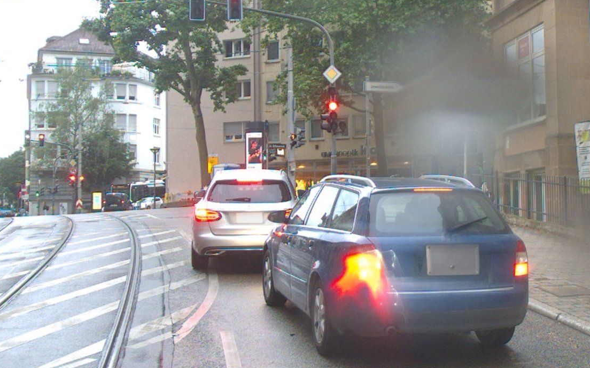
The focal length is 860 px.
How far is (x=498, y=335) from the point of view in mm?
7343

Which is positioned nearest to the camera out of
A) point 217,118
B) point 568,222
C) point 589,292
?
point 589,292

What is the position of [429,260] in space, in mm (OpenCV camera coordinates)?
(1037, 566, 6617)

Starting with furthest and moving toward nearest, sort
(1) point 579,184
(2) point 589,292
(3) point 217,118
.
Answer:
(3) point 217,118 → (1) point 579,184 → (2) point 589,292

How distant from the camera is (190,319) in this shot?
906cm

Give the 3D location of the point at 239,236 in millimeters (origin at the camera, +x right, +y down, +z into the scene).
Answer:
(-787, 717, 12604)

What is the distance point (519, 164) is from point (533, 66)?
2.34 metres

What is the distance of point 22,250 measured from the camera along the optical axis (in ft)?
56.7

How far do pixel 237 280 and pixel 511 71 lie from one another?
485 inches

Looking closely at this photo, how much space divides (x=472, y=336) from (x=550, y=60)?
508 inches

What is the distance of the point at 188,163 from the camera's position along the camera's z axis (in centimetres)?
6726

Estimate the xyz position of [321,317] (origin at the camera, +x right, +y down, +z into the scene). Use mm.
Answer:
(233, 1091, 7435)

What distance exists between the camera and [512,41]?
70.9ft

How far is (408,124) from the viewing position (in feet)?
211

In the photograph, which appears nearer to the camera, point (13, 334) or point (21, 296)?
point (13, 334)

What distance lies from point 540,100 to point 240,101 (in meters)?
44.3

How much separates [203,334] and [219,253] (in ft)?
13.8

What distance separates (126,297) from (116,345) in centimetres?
280

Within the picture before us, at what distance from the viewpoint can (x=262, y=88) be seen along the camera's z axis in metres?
64.6

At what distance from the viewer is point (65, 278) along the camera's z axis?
41.1 ft

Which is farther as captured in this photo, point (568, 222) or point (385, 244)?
point (568, 222)

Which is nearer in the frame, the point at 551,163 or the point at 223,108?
the point at 551,163

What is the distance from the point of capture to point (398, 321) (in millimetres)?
6496
